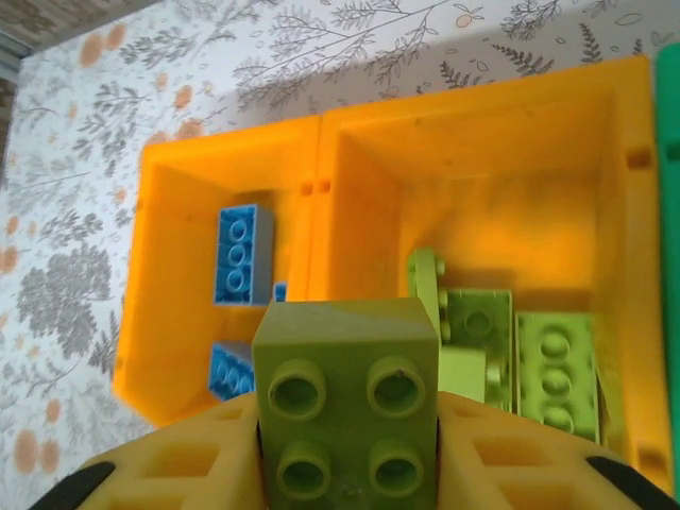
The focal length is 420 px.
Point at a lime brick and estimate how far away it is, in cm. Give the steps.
Pixel: (346, 408)
Opposite edges: (258, 407), (437, 403)
Size in pixels = √((437 - 258)² + (407 - 403)²) = 179 px
True size ≈ 3.0 cm
Distance = focal length · true size / size in pixels = 420 · 3.0 / 179 = 7.0 cm
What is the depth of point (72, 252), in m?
0.397
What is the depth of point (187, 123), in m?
0.345
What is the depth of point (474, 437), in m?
0.069
